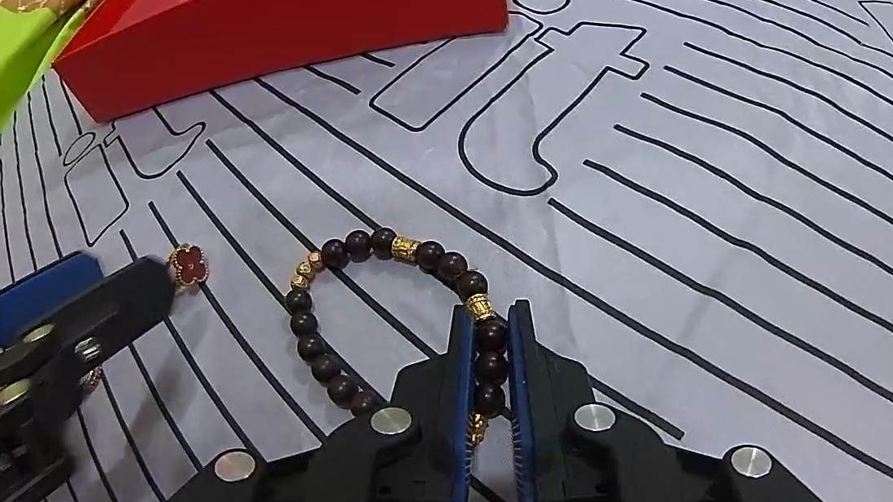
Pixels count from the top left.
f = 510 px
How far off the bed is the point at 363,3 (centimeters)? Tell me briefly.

Its height is 2.7 centimeters.

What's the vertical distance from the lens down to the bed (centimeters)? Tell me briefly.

It's 12.1 centimeters up.

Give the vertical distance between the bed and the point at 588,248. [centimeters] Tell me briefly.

Its height is 0.0 centimeters.

